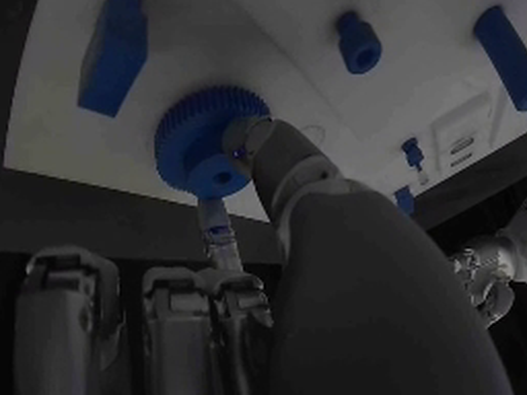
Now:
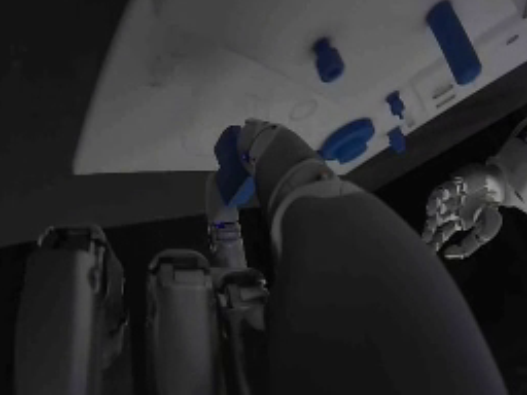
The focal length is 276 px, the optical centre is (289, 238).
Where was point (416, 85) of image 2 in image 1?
[438, 132]
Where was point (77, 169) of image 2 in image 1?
[10, 158]
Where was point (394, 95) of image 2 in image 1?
[411, 142]
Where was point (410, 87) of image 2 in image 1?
[430, 134]
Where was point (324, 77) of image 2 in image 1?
[351, 64]
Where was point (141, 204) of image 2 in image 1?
[99, 230]
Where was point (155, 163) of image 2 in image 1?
[113, 175]
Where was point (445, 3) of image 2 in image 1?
[498, 9]
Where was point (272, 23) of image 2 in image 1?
out of view
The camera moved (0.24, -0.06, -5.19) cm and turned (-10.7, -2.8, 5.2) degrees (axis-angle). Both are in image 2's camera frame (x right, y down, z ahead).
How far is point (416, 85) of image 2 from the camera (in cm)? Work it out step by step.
Same point in image 1: (438, 132)
Lens distortion: too large to triangulate
Depth ≈ 22.9 cm
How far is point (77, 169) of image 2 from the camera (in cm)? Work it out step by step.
Same point in image 1: (10, 158)
Lens distortion: too large to triangulate
Depth ≈ 14.1 cm
